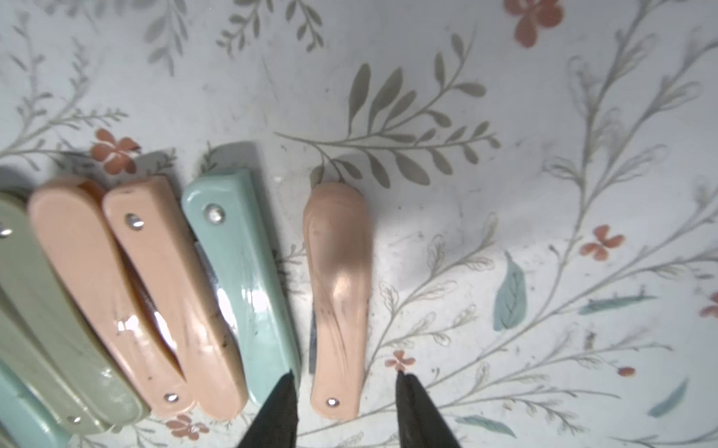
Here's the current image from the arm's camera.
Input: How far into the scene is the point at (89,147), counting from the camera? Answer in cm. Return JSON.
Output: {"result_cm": 9}
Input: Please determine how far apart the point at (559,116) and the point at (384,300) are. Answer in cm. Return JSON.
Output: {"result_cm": 8}
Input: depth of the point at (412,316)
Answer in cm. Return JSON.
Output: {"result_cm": 12}
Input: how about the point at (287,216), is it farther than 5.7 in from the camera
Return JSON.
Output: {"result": false}
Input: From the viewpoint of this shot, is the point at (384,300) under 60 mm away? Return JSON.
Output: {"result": false}
